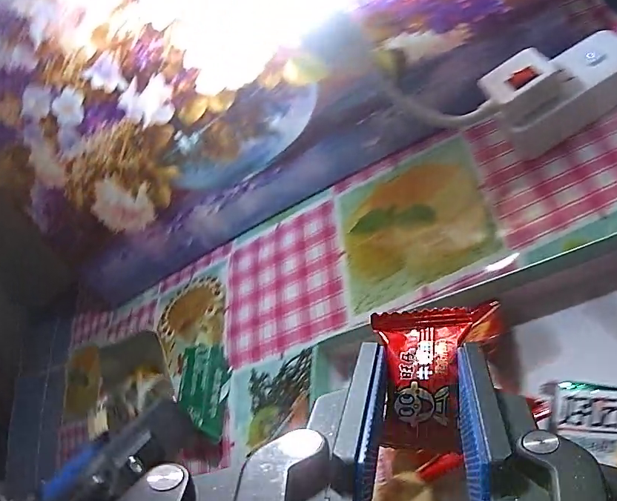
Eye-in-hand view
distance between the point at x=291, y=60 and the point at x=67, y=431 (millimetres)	545
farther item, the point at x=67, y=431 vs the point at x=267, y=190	point at x=67, y=431
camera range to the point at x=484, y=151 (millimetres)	313
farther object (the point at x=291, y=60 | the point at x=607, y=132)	point at x=291, y=60
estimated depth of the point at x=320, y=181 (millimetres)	399
